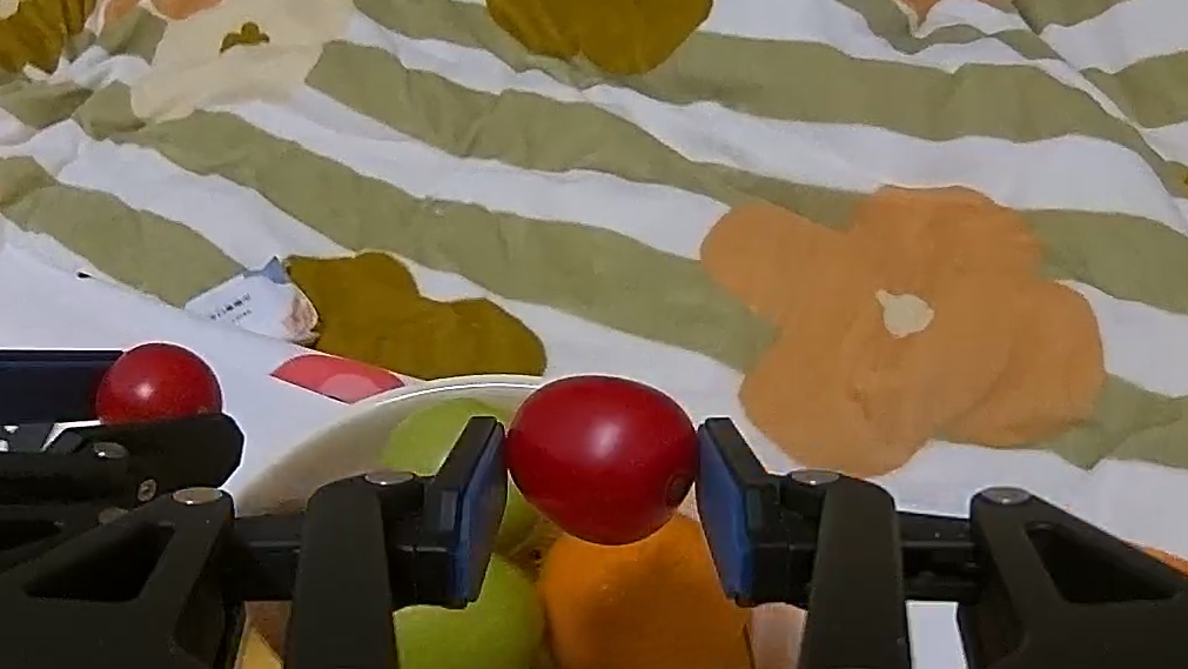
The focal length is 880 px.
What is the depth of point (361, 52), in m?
0.82
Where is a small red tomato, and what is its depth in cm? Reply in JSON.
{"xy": [603, 454], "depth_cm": 13.3}
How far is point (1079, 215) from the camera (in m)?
0.57
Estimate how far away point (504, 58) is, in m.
0.82
